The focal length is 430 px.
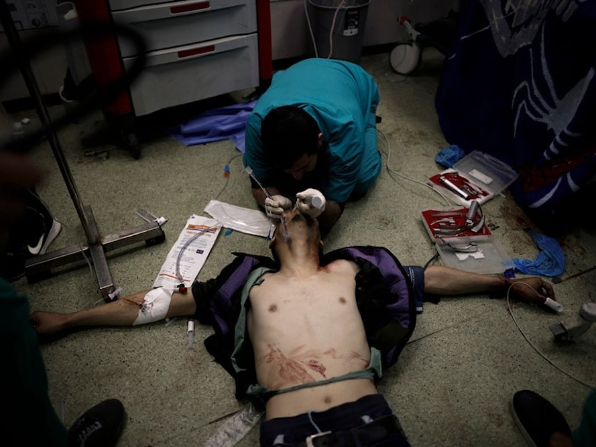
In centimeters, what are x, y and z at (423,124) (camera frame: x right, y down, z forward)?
(76, -60, 262)

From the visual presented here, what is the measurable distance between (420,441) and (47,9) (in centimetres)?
268

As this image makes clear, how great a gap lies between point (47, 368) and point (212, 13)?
171 cm

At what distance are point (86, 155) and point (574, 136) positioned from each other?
2.32 metres

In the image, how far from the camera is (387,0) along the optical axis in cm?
317

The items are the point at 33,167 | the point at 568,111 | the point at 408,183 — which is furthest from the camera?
the point at 408,183

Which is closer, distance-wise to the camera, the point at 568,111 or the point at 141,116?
the point at 568,111

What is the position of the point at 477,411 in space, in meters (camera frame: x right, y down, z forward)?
(0.56, 0.58, 1.34)

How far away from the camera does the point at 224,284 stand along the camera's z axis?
1.47 m

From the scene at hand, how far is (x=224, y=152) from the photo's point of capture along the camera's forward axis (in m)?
2.37

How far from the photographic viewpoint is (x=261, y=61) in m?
2.45

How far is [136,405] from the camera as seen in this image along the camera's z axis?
1333 millimetres

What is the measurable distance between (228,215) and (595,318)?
1.44 metres

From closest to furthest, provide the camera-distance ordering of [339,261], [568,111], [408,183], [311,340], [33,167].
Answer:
[33,167], [311,340], [339,261], [568,111], [408,183]

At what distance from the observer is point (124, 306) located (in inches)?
59.3

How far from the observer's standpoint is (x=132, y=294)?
1.61m

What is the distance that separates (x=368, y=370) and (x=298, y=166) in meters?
0.74

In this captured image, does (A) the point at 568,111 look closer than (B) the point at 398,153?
Yes

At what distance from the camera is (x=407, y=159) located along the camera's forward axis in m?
2.36

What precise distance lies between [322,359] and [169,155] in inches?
61.8

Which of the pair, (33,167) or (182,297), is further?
(182,297)

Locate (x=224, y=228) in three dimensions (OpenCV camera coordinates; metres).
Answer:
(-0.33, 0.02, 1.93)

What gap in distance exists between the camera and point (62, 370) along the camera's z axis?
4.64ft
